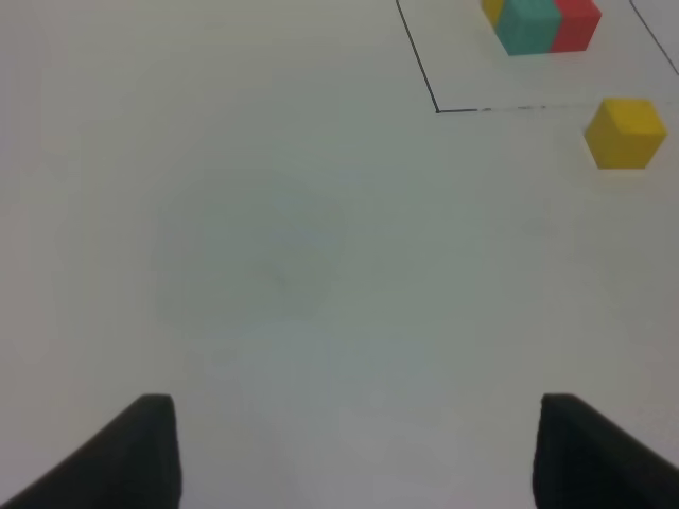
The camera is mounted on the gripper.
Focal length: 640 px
The lateral offset of the yellow cube at <626, 133> from the gripper fingertips is 8.1 inches to the right.
Looking through the camera, the yellow cube at <626, 133> is about 18.8 inches away.
